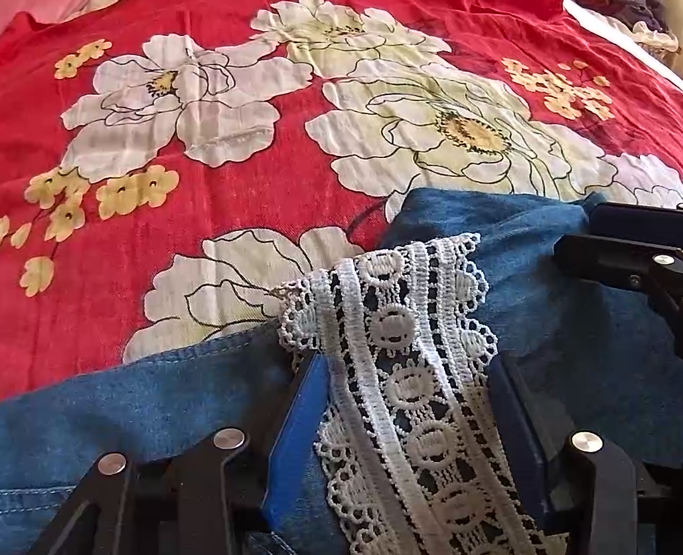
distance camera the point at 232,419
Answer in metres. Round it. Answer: 0.11 metres
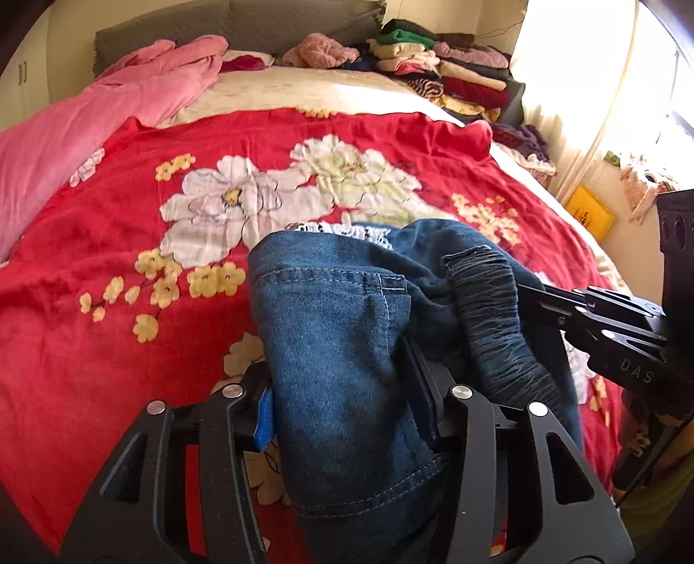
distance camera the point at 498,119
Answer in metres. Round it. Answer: 1.34 metres
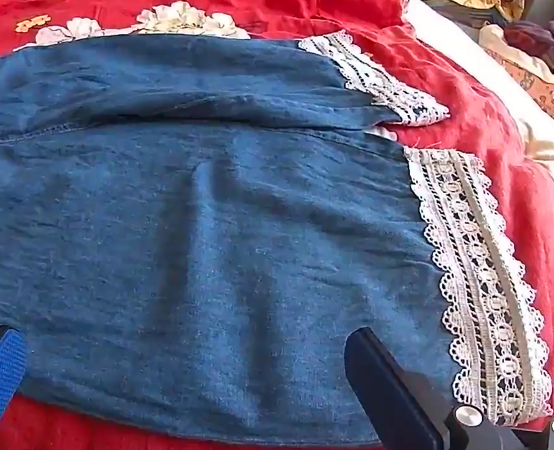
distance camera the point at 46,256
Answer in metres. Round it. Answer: 0.19 metres
